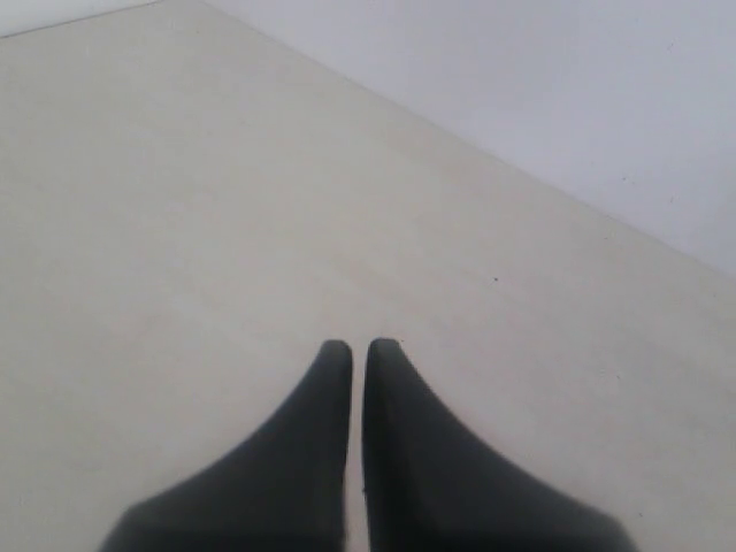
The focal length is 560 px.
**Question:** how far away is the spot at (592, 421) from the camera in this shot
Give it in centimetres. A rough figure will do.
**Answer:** 38 centimetres.

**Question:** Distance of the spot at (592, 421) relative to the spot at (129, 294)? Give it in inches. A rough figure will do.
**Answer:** 12 inches.

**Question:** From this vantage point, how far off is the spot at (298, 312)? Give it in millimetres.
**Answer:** 362 millimetres.

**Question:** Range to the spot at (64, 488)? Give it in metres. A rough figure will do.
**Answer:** 0.24 metres.

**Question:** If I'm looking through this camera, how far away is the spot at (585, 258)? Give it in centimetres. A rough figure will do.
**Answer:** 55 centimetres.

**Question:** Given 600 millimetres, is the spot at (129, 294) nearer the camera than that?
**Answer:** Yes.

